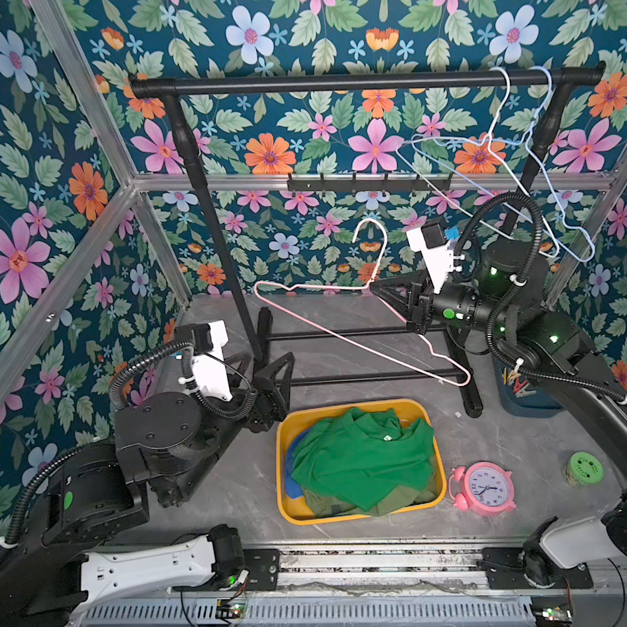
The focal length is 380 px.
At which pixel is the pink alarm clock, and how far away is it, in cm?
(474, 488), 83.2 cm
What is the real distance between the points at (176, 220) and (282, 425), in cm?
63.9
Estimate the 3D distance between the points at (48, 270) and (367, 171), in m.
0.709
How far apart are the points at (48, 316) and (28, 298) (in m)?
0.049
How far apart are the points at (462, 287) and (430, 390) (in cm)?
54.8
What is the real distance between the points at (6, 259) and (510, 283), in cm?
78.3
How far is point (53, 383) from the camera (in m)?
0.738
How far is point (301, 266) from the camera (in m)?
1.180
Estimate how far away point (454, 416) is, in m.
0.966
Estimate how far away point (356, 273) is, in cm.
120.1
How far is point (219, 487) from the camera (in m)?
0.866
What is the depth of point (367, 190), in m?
0.990
